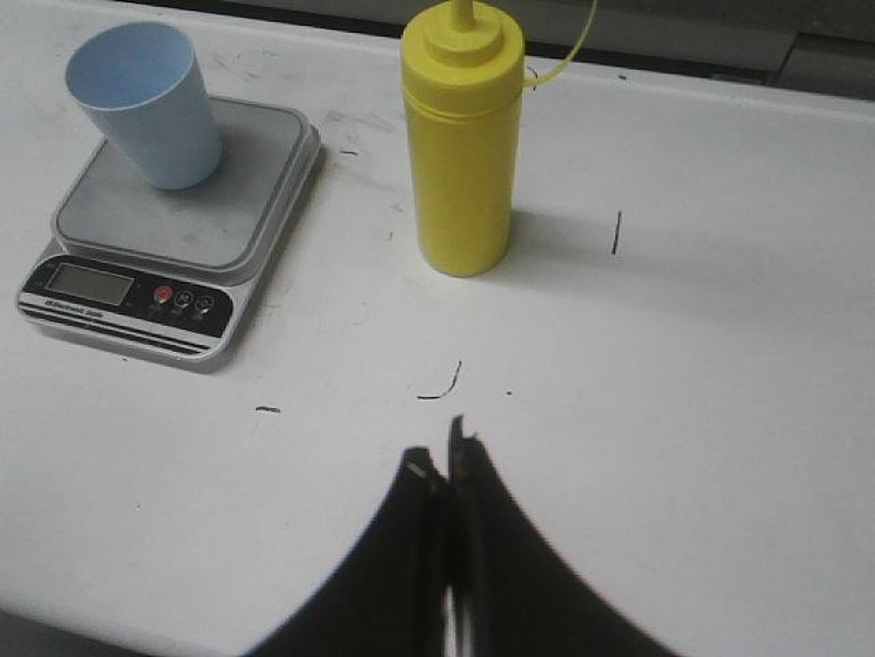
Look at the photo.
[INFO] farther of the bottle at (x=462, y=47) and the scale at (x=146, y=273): scale
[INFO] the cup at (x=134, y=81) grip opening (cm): 6.9
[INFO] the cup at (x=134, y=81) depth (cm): 41.7
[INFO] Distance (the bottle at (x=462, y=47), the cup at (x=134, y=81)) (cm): 23.1
